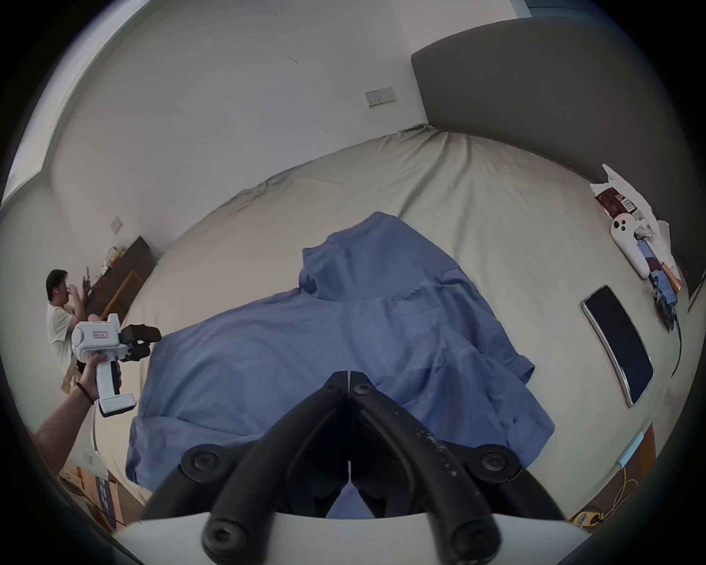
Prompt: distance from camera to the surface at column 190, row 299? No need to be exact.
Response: In camera coordinates, the surface at column 190, row 299 has a depth of 0.44 m.

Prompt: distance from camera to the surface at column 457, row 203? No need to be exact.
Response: In camera coordinates, the surface at column 457, row 203 has a depth of 0.36 m.

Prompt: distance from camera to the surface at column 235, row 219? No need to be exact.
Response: In camera coordinates, the surface at column 235, row 219 has a depth of 0.78 m.

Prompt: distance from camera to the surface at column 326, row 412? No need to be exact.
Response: In camera coordinates, the surface at column 326, row 412 has a depth of 0.07 m.

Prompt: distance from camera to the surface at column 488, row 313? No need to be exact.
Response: In camera coordinates, the surface at column 488, row 313 has a depth of 0.19 m.

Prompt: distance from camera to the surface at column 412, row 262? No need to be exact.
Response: In camera coordinates, the surface at column 412, row 262 has a depth of 0.28 m.

